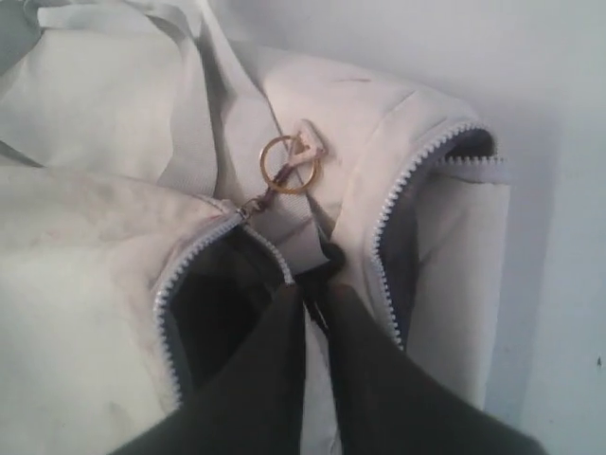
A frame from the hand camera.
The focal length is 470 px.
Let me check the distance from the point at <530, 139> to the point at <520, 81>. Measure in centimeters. 3.0 cm
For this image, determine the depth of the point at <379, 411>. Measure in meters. 0.065 m
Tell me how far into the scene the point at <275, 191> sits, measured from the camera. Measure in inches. 9.1 in
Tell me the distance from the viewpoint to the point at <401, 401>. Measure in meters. 0.068 m
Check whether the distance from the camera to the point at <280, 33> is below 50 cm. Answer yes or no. Yes
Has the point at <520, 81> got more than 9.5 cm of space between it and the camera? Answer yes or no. Yes
